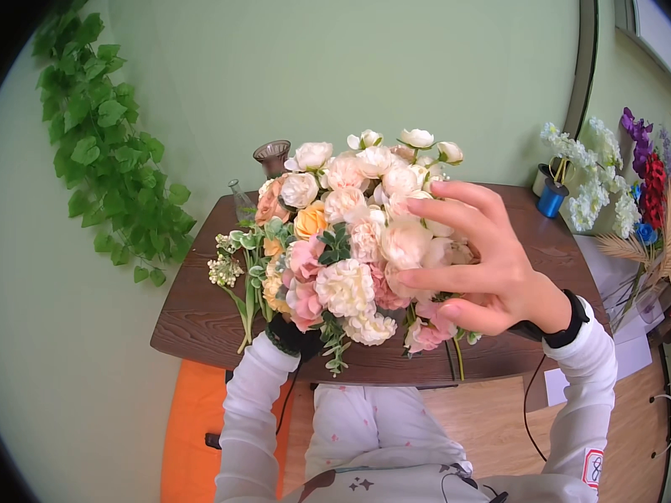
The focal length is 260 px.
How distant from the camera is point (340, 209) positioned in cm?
21.6

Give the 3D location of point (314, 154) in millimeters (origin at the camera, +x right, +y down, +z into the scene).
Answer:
(-21, -92, 232)

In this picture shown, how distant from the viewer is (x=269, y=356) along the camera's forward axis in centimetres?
32.2

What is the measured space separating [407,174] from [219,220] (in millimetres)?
768

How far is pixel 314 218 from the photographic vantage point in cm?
24.0

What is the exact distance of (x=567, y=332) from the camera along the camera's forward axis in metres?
0.16

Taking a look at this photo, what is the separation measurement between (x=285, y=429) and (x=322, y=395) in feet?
1.96

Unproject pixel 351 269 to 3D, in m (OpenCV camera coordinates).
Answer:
(0.011, 0.013, 0.185)

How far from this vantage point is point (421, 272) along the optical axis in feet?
0.55

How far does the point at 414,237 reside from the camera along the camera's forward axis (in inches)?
7.30

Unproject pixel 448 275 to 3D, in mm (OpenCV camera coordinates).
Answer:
(75, 15, 158)

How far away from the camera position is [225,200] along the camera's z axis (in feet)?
2.90

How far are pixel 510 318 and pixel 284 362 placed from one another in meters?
0.29

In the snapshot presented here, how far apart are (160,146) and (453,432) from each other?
1.46 meters

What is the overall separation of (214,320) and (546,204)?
3.152 feet

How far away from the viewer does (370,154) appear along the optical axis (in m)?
0.23

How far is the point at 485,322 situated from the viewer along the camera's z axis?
15.4 centimetres
